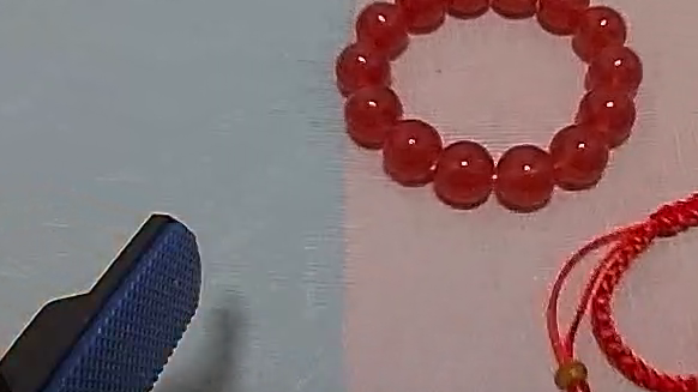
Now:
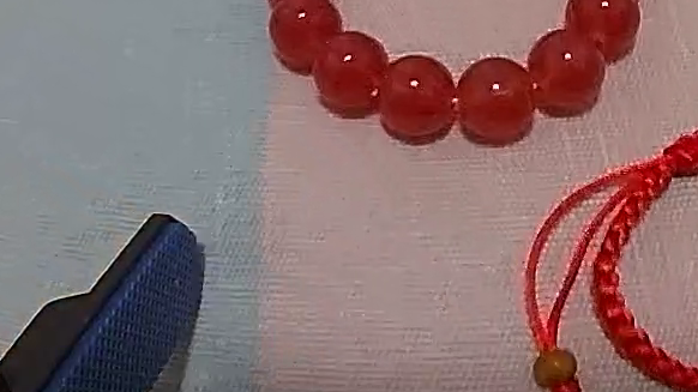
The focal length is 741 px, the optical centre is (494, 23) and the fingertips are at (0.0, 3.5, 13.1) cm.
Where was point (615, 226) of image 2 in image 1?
[611, 271]
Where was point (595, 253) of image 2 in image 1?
[596, 290]
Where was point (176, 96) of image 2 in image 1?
[264, 164]
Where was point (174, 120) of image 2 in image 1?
[263, 184]
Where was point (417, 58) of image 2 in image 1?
[466, 143]
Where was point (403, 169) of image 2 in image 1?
[453, 229]
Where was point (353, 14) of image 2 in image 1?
[410, 103]
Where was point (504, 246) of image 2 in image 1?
[530, 287]
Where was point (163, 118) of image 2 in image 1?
[253, 181]
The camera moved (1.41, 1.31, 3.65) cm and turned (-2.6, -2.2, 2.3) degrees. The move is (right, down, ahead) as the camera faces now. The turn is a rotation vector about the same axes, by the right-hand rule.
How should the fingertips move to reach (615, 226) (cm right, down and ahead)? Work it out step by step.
Same point in image 1: (611, 271)
Lens distortion: too large to triangulate
Depth ≈ 11.2 cm
Right of the camera = (x - centre x) · depth / focal length = (615 - 494) · 11.2 / 741 = 1.8 cm
Down from the camera = (y - centre y) · depth / focal length = (226 - 23) · 11.2 / 741 = 3.1 cm
From the fingertips = (right, down, depth) - fingertips = (1.8, 3.1, 11.2) - (0.0, 3.5, 13.1) = (1.8, -0.4, -1.9) cm
Between the fingers? yes
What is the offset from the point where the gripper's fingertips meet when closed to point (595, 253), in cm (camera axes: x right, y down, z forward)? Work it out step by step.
Same point in image 1: (596, 290)
Lens distortion: too large to triangulate
Depth ≈ 11.2 cm
Right of the camera = (x - centre x) · depth / focal length = (595 - 494) · 11.2 / 741 = 1.5 cm
Down from the camera = (y - centre y) · depth / focal length = (253 - 23) · 11.2 / 741 = 3.5 cm
From the fingertips = (right, down, depth) - fingertips = (1.5, 3.5, 11.2) - (0.0, 3.5, 13.1) = (1.5, 0.0, -1.9) cm
Between the fingers? yes
